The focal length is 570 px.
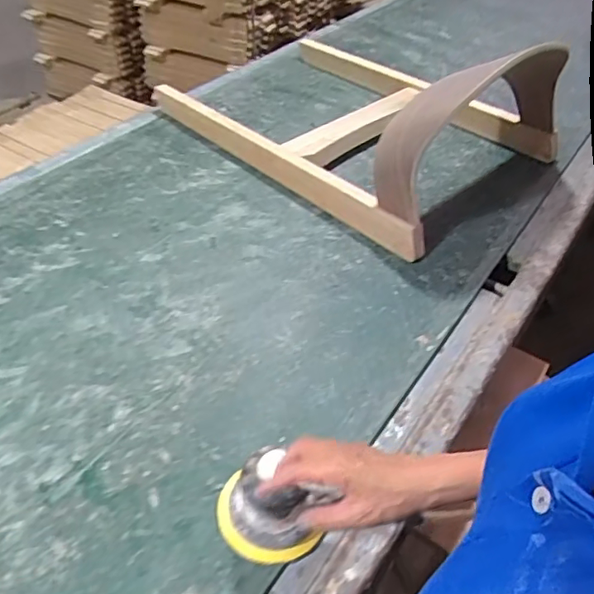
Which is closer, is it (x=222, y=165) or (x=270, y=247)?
(x=270, y=247)

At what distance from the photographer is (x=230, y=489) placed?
625 mm

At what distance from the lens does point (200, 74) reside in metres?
2.084

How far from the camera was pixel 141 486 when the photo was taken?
640mm

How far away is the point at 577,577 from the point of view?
206 mm

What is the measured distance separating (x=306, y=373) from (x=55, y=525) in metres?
0.348

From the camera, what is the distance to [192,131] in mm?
1206

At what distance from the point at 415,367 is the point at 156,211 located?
530mm

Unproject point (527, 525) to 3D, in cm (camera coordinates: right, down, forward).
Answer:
(10.3, 10.2, 25.4)

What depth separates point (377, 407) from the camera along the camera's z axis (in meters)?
0.730

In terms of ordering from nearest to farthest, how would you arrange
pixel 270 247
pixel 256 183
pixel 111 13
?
pixel 270 247 → pixel 256 183 → pixel 111 13

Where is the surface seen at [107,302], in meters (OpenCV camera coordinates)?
(-0.282, 0.008, 0.844)

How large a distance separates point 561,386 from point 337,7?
8.872 ft

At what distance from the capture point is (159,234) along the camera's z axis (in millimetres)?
961

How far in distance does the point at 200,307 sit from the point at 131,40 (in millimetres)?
1648

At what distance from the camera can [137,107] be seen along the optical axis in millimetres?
2026

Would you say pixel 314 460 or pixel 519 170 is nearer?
pixel 314 460

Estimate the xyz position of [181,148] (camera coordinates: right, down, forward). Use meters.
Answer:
(-0.240, -0.309, 1.184)

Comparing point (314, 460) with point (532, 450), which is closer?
point (532, 450)

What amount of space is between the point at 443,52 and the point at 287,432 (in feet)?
4.497

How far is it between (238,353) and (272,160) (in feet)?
1.490

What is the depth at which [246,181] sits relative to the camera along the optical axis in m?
1.091

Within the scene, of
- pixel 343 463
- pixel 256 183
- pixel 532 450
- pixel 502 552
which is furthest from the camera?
pixel 256 183
